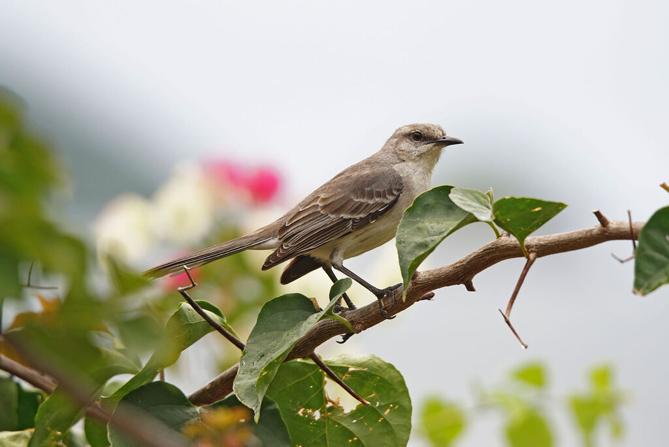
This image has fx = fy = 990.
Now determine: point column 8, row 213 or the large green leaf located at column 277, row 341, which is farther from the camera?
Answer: large green leaf located at column 277, row 341
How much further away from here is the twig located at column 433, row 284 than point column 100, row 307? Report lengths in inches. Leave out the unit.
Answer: 8.2
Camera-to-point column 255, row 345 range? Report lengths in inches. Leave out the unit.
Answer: 26.2
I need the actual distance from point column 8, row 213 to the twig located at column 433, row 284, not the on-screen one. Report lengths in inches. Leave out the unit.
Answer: 12.1
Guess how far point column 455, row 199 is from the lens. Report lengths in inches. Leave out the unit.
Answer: 24.6
